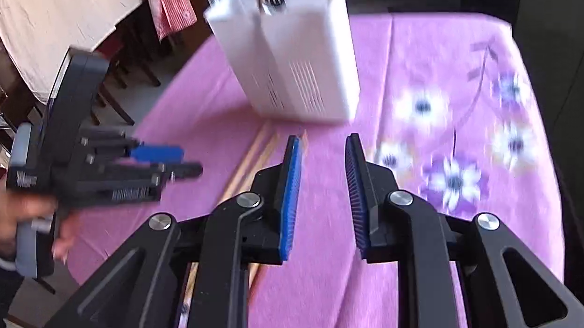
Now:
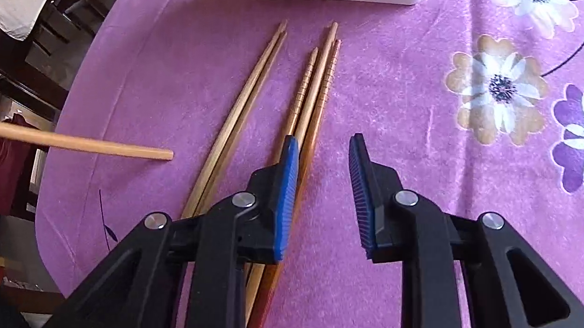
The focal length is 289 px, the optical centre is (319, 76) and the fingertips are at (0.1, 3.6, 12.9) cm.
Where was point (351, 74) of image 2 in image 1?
[313, 157]
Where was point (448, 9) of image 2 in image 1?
[366, 123]
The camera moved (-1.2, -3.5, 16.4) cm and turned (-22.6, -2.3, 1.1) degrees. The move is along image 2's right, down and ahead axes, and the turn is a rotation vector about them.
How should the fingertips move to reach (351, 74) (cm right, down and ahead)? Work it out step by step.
Same point in image 1: (313, 157)
Lens distortion: too large to triangulate
Depth ~ 16.3 cm
Right of the camera = (x - centre x) * depth / focal length = (351 - 319) * 16.3 / 289 = 1.8 cm
Down from the camera = (y - centre y) * depth / focal length = (74 - 76) * 16.3 / 289 = -0.1 cm
From the fingertips = (right, down, depth) - fingertips = (1.8, -0.1, 16.3) - (0.1, 3.6, 12.9) = (1.7, -3.7, 3.4) cm
Is that point where the fingertips would close? no
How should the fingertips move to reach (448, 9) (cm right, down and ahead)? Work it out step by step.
Same point in image 1: (366, 123)
Lens distortion: too large to triangulate
Depth ~ 16.4 cm
Right of the camera ~ 8.1 cm
Down from the camera ~ -4.2 cm
From the fingertips = (right, down, depth) - fingertips = (8.1, -4.2, 16.4) - (0.1, 3.6, 12.9) = (8.0, -7.8, 3.5) cm
Is that point where the fingertips would close? no
